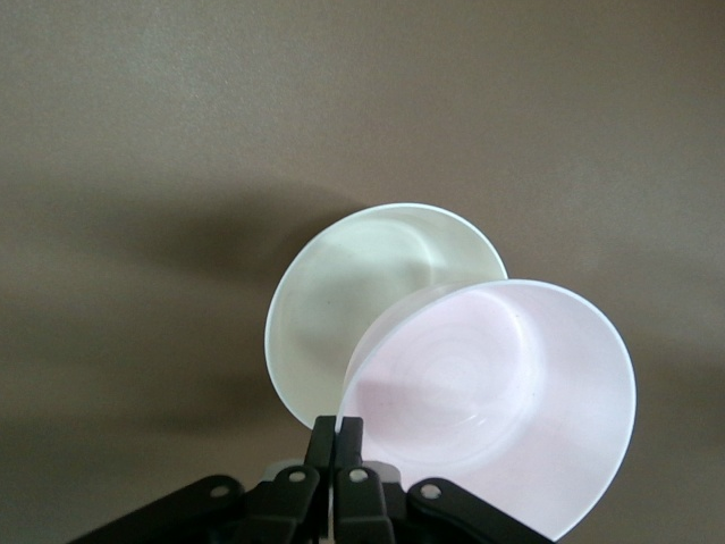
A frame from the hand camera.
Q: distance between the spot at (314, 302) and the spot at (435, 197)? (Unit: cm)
approx 8.6 cm

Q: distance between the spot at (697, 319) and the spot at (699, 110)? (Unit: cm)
approx 15.2 cm

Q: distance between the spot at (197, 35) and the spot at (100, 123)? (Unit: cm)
approx 5.6 cm

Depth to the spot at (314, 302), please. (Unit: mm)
I'd estimate 230 mm.

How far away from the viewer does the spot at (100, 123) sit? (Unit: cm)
Looks like 18.7 cm.

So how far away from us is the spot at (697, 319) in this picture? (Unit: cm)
The camera is 32.5 cm from the spot at (697, 319).

